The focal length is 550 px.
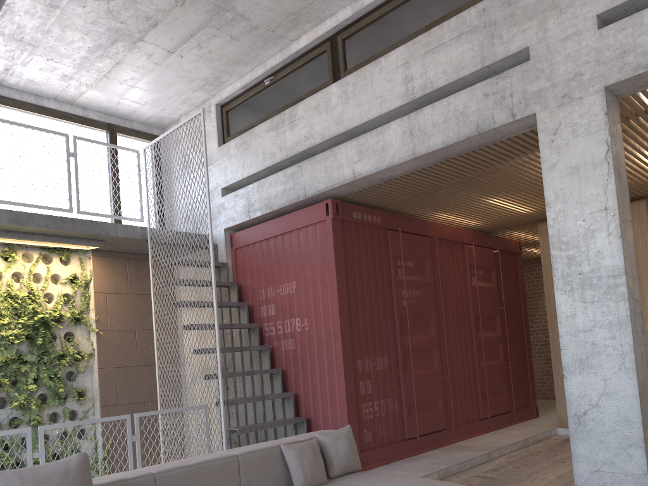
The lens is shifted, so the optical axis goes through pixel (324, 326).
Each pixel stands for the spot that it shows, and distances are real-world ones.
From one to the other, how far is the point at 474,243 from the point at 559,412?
112 inches

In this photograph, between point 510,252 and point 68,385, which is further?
point 510,252

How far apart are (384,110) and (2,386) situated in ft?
17.7

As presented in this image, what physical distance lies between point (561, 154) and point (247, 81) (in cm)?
435

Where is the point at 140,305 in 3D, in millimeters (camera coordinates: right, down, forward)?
(-2575, -299, 7800)

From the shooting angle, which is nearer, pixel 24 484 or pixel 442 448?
pixel 24 484

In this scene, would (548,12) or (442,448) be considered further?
(442,448)

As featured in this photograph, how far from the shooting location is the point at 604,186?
4.16 metres

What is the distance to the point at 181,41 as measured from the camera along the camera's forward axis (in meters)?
6.32

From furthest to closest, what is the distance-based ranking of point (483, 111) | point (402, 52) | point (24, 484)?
point (402, 52) → point (483, 111) → point (24, 484)

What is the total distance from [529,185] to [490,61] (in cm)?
216

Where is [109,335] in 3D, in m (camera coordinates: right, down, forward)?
(-2.88, 0.11, 7.43)

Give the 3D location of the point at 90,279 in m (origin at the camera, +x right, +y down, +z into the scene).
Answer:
(-3.10, -0.63, 7.36)

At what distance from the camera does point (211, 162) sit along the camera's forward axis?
769 cm

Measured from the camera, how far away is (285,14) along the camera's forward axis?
599 centimetres

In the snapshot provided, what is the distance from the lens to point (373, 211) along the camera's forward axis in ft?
22.4

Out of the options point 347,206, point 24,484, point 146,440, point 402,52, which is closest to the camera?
point 24,484

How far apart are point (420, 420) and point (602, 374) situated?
313 centimetres

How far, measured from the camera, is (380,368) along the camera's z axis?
666cm

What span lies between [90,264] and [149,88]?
2442 mm

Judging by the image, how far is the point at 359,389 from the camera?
6.35 meters

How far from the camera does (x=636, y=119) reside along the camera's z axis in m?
4.85

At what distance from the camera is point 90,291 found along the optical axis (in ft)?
24.3
